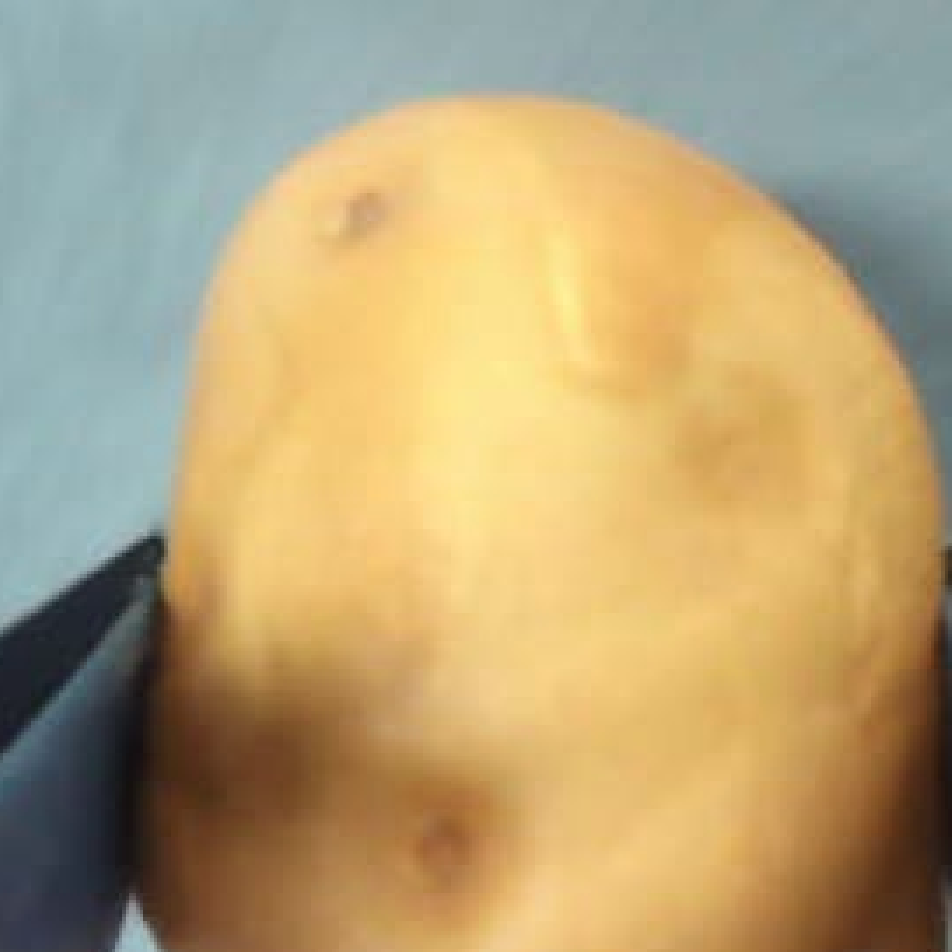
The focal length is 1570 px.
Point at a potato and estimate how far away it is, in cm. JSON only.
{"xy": [547, 687], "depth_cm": 9.4}
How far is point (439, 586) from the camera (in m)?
0.095
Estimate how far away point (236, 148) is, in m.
0.203
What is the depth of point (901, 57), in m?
0.196
